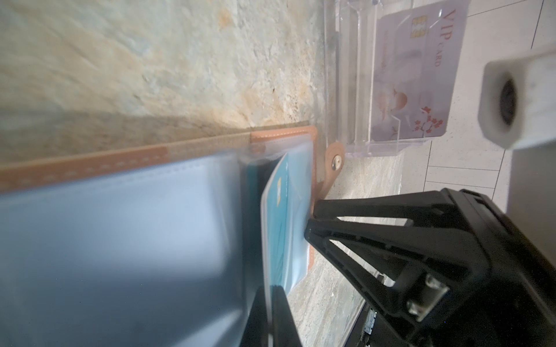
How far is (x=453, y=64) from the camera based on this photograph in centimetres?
13.8

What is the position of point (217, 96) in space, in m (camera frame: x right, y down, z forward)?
(-0.019, -0.030, 0.071)

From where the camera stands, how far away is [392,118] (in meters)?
0.16

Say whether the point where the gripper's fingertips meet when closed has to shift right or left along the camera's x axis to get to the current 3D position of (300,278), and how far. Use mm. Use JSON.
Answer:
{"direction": "right", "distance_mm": 21}

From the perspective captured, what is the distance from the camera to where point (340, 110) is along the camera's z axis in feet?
0.47

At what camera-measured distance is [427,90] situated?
0.484 ft

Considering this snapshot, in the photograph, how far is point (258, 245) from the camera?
0.10 metres

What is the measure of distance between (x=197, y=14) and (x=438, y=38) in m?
0.17

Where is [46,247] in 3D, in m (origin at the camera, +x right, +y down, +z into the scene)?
(-0.051, 0.014, 0.044)

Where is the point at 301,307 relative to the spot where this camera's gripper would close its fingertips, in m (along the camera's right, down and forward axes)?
(0.025, 0.042, 0.057)

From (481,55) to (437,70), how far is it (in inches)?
18.20

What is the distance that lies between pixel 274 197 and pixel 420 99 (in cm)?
14.6

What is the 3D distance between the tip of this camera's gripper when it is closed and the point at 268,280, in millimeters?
15

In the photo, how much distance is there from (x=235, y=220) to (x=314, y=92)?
86 millimetres

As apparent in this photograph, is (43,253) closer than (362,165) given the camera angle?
Yes

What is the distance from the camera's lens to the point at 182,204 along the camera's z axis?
64mm

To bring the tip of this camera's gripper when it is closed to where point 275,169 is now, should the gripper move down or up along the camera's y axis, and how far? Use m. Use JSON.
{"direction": "up", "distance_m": 0.056}

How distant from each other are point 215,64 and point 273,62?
31 mm

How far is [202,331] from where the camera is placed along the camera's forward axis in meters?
0.08

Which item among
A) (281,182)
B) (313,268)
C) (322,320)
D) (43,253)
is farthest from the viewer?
(322,320)

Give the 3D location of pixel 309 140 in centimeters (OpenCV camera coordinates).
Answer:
(2.5, -2.4, 11.8)

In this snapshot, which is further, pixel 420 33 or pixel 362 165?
pixel 362 165

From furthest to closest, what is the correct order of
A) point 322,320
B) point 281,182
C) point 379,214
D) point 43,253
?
point 322,320 > point 379,214 > point 281,182 > point 43,253

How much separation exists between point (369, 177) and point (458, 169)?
44.9cm

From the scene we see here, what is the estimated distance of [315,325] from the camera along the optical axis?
0.587ft

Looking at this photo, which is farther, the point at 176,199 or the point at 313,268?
the point at 313,268

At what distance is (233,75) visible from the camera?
0.246 ft
